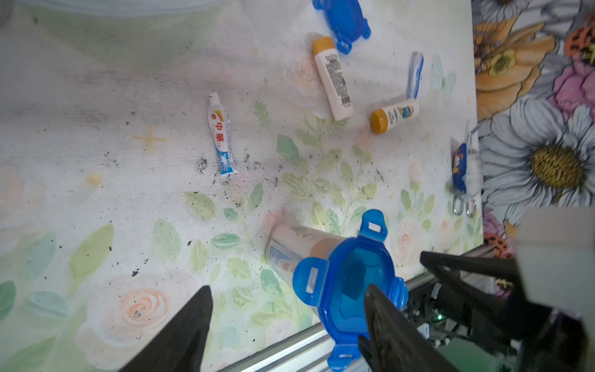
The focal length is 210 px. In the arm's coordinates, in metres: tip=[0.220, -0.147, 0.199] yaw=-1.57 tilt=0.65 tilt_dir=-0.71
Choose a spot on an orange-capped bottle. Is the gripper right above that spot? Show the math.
Orange-capped bottle: at (333, 79)
Going straight down, the gripper lands at: (224, 223)
Error right in the picture ≈ 0.160 m
Error up in the picture ≈ 0.200 m
Picture right, in the arm's axes = (cos(yaw), sin(yaw)) = (cos(-1.57), sin(-1.57)) = (0.001, -1.000)
Picture up, in the arm's axes = (-sin(yaw), cos(yaw)) = (1.000, 0.001)
Move = error right × picture right + error up × picture up = 0.160 × (0.001, -1.000) + 0.200 × (1.000, 0.001) = (0.200, -0.160) m
Target = tip + move = (0.220, -0.147) + (0.200, -0.160) = (0.420, -0.307) m
Distance to move = √(0.200² + (-0.160)²) = 0.256 m
Lined up (within 0.02 m)? 0.256 ≥ 0.02, so no
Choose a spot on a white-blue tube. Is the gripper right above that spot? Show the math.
White-blue tube: at (222, 135)
Going straight down, the gripper lands at: (224, 223)
Error right in the picture ≈ -0.006 m
Error up in the picture ≈ 0.102 m
Picture right, in the arm's axes = (cos(yaw), sin(yaw)) = (cos(-1.57), sin(-1.57)) = (0.001, -1.000)
Picture up, in the arm's axes = (-sin(yaw), cos(yaw)) = (1.000, 0.001)
Move = error right × picture right + error up × picture up = -0.006 × (0.001, -1.000) + 0.102 × (1.000, 0.001) = (0.102, 0.006) m
Target = tip + move = (0.220, -0.147) + (0.102, 0.006) = (0.322, -0.141) m
Distance to move = √(0.102² + 0.006²) = 0.102 m
Lined up (within 0.02 m)? 0.102 ≥ 0.02, so no
